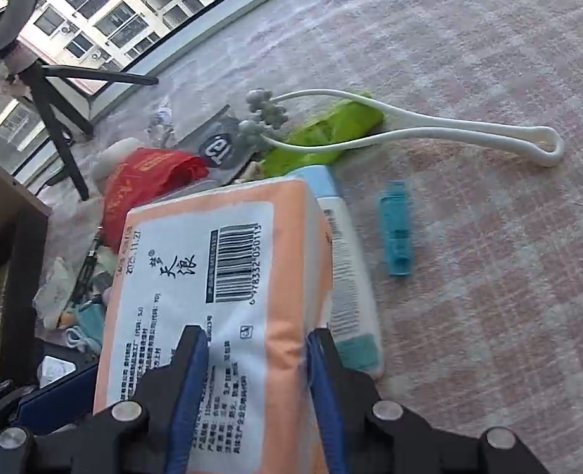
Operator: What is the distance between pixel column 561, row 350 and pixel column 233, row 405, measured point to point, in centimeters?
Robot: 17cm.
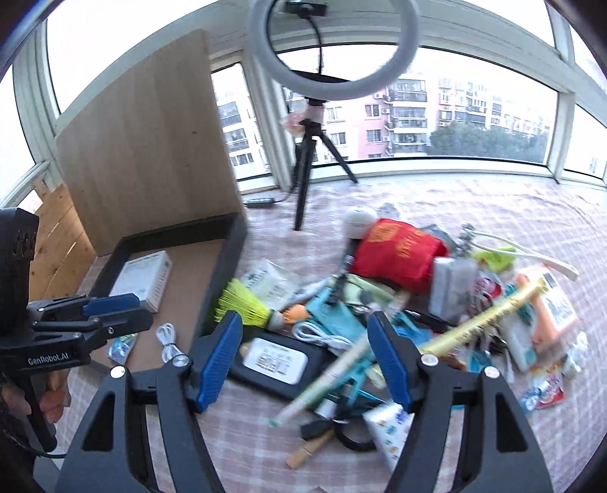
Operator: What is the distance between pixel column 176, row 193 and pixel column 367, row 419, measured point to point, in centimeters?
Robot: 47cm.
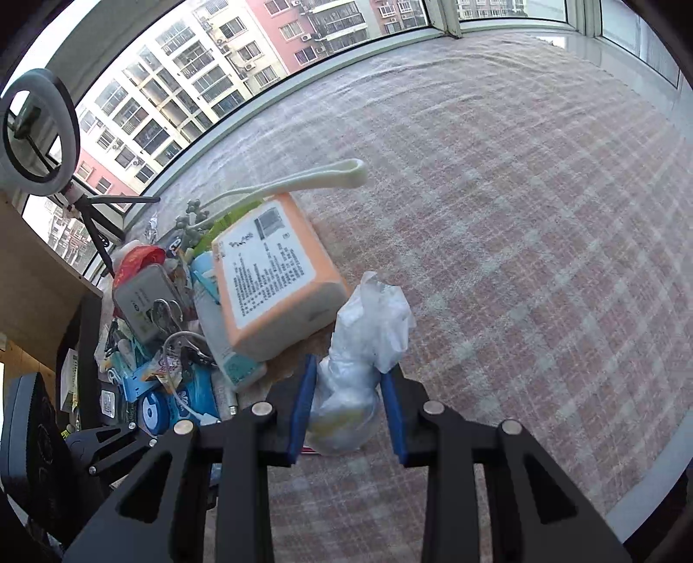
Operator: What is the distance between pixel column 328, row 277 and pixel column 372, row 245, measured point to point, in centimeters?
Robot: 7cm.
